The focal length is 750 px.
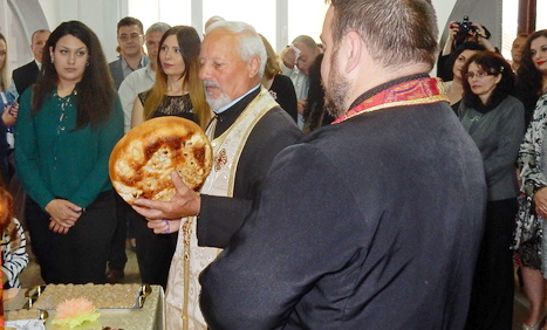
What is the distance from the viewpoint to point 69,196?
3.30 meters

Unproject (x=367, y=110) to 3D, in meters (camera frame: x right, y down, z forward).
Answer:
(0.17, -0.10, 1.36)

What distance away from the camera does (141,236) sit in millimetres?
3311

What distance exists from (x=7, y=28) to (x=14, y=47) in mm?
497

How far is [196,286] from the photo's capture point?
7.87ft

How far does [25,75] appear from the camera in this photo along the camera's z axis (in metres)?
5.41

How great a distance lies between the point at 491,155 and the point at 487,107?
0.27 metres

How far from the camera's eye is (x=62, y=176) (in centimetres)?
330

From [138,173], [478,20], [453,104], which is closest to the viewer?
[138,173]

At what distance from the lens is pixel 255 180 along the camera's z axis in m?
2.24

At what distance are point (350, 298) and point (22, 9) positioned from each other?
7.60m

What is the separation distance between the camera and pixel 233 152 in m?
2.39

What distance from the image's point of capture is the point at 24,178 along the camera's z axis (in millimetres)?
3327

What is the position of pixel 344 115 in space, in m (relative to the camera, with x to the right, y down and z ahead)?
(0.13, -0.09, 1.41)

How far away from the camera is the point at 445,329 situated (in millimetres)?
1447

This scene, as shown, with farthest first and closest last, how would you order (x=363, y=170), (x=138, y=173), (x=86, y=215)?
(x=86, y=215)
(x=138, y=173)
(x=363, y=170)

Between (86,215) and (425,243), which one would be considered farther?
(86,215)

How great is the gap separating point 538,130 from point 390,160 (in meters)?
2.91

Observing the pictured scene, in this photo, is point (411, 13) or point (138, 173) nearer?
point (411, 13)

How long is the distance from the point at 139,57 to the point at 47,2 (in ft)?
9.08

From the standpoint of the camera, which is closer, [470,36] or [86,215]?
[86,215]

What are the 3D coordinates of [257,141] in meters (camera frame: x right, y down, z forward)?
(-0.05, -0.07, 2.32)

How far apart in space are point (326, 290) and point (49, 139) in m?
2.30
